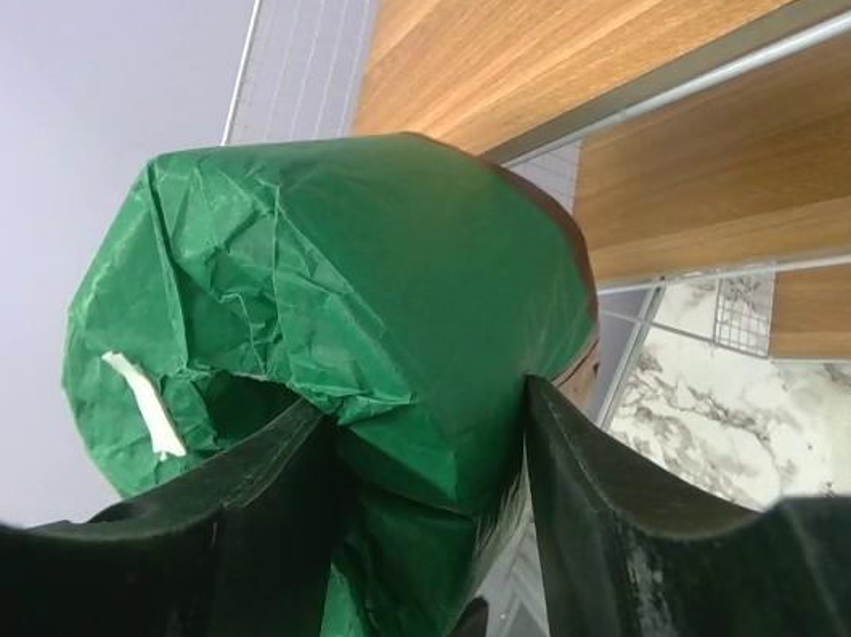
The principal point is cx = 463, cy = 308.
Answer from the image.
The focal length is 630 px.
(1) I'm trying to figure out where the green wrapping is compared to the tips of the gripper fingers. Can you give me x, y, z in cm? The axes follow the camera: x right, y down, z forward.
Solution: (-1.0, -2.5, -3.6)
